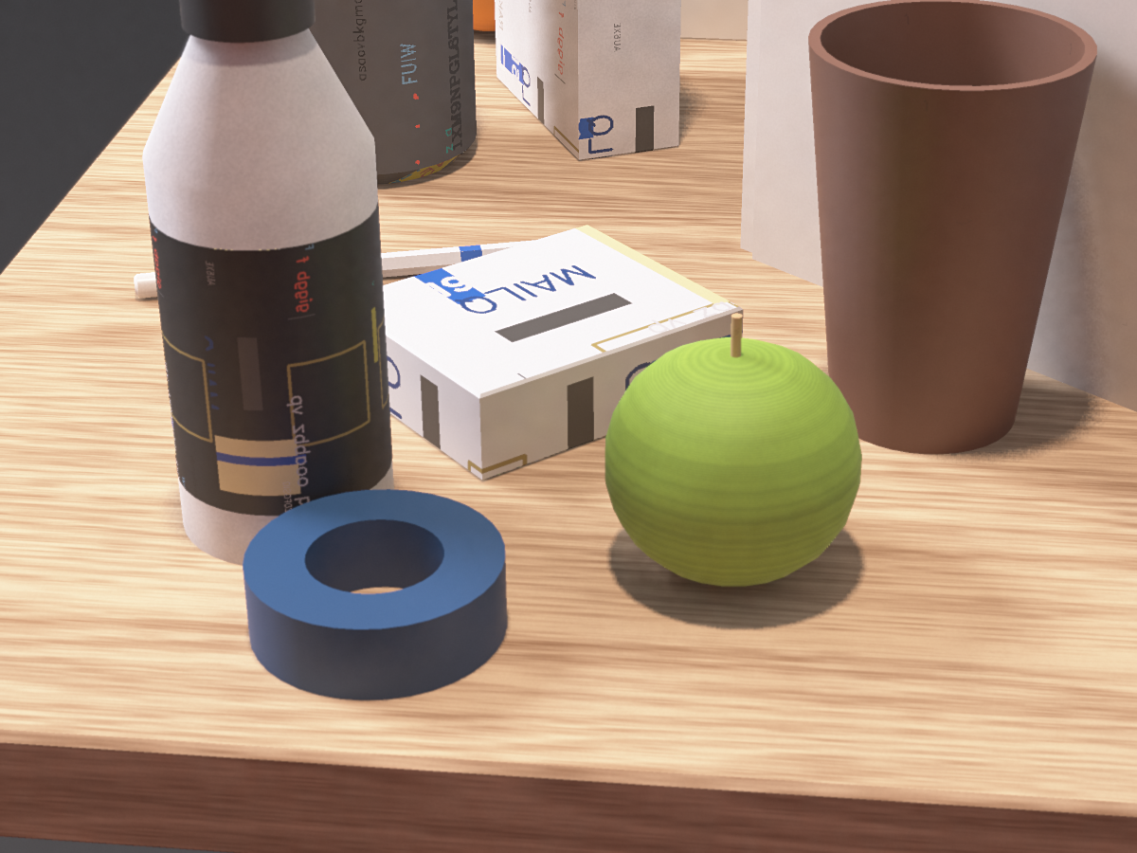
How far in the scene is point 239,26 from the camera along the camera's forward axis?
0.470m

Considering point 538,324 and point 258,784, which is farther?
point 538,324

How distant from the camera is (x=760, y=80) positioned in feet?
2.141

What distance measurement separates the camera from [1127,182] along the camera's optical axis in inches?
22.31

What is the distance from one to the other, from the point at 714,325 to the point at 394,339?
87 mm

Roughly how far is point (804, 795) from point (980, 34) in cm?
22.7

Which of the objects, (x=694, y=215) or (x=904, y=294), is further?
(x=694, y=215)

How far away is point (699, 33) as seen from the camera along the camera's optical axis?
869mm

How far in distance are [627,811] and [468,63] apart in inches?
13.93

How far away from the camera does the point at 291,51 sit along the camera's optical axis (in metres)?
0.479

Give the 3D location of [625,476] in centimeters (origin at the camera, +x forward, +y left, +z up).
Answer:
(49.6, -1.3, -1.1)

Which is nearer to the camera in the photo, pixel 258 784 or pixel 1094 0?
pixel 258 784

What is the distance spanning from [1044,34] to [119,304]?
11.24 inches

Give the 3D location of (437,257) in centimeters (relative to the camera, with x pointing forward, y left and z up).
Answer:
(67.0, 4.1, 5.3)

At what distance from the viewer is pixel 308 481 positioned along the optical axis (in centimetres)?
51.4

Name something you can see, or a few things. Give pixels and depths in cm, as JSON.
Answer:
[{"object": "cup", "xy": [940, 207], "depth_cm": 52.9}, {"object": "box", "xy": [534, 344], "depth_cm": 57.2}]

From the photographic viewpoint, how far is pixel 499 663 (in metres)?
0.488

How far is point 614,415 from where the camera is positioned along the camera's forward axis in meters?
0.507
